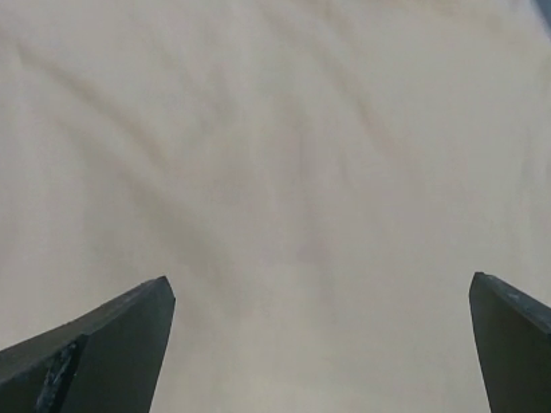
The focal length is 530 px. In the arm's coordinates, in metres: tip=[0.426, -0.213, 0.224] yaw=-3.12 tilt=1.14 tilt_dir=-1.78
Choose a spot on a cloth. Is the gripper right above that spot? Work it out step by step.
Cloth: pixel (268, 115)
Where the gripper would land: (175, 315)
Gap right in the picture ≈ 0.060 m
Gap up in the picture ≈ 0.149 m
Picture right, in the arm's axes = (cos(yaw), sin(yaw)) = (cos(-3.12), sin(-3.12)) = (-1.000, -0.022)
Picture up, in the arm's axes = (-sin(yaw), cos(yaw)) = (0.022, -1.000)
Move = gap right * picture right + gap up * picture up = 0.060 * (-1.000, -0.022) + 0.149 * (0.022, -1.000) = (-0.057, -0.150) m
Target = tip + move = (0.426, -0.213) + (-0.057, -0.150) = (0.369, -0.363) m
Distance to move = sqrt((-0.057)^2 + (-0.150)^2) = 0.160 m
Lined up (within 0.02 m)? 0.160 >= 0.02, so no
